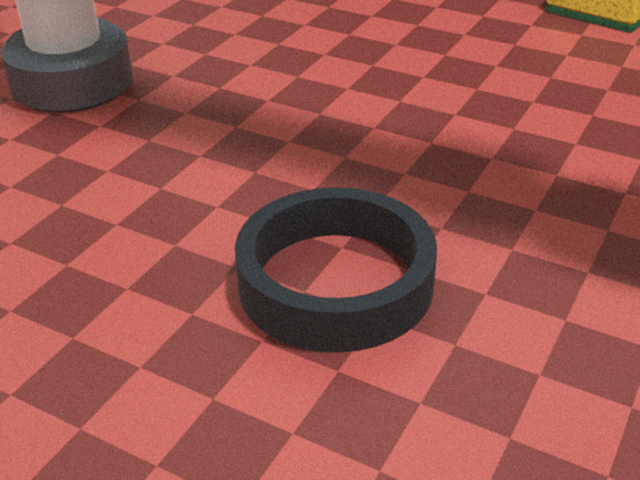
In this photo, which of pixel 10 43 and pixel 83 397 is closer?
pixel 83 397

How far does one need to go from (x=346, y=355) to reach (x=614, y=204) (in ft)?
0.609

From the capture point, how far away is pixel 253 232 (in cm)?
40.9

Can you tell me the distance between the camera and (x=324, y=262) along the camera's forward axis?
0.428m

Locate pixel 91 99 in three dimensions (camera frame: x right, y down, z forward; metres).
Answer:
(-0.147, -0.091, 0.550)

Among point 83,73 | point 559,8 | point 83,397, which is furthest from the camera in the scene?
point 559,8

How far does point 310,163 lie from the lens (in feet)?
1.643

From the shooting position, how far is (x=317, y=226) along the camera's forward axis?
1.444 feet

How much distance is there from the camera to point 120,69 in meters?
0.559

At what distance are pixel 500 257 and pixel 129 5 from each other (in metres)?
0.412

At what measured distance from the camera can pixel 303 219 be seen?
43.4cm

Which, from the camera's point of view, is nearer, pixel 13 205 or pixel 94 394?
pixel 94 394

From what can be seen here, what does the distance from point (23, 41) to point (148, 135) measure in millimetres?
113

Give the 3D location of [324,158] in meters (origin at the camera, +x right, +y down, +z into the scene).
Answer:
(0.003, -0.048, 0.505)

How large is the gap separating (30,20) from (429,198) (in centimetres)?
27.4

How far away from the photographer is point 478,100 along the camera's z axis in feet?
1.830

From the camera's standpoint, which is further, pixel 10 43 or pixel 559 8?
pixel 559 8

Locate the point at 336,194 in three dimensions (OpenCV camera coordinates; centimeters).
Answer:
(0.8, -2.3, 43.3)

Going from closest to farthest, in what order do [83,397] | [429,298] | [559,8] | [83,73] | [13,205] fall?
[83,397] → [429,298] → [13,205] → [83,73] → [559,8]

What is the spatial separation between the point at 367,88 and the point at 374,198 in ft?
0.542

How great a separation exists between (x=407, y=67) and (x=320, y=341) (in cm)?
28.4

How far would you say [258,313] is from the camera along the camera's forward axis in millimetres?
385

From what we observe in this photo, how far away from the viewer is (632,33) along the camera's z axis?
0.635 m
